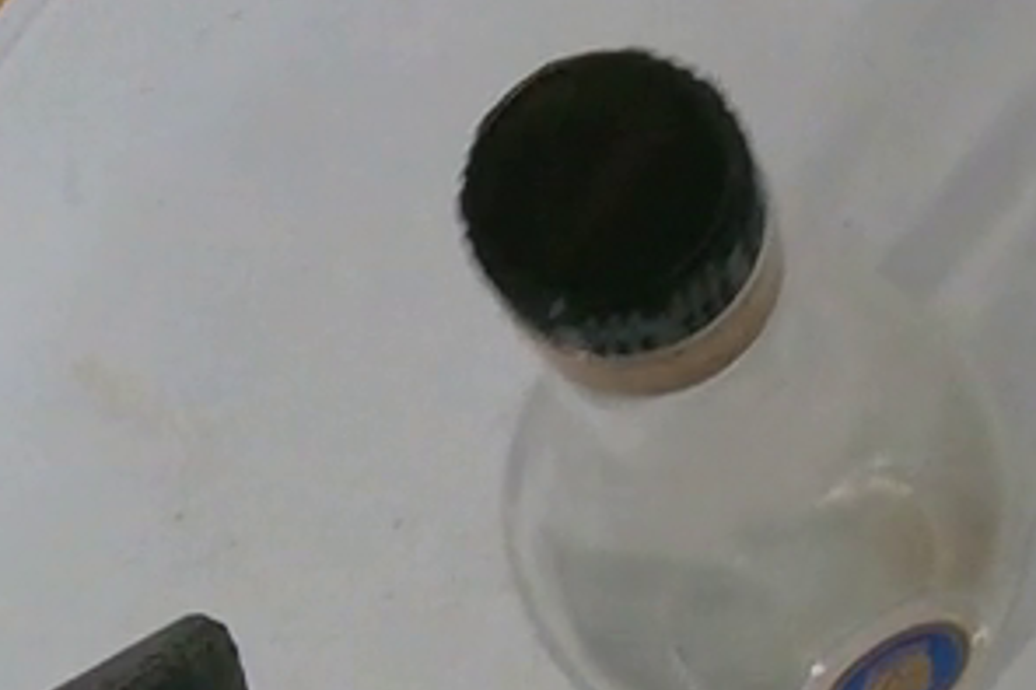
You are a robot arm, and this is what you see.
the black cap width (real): 1.1 inches
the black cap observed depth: 5.5 inches
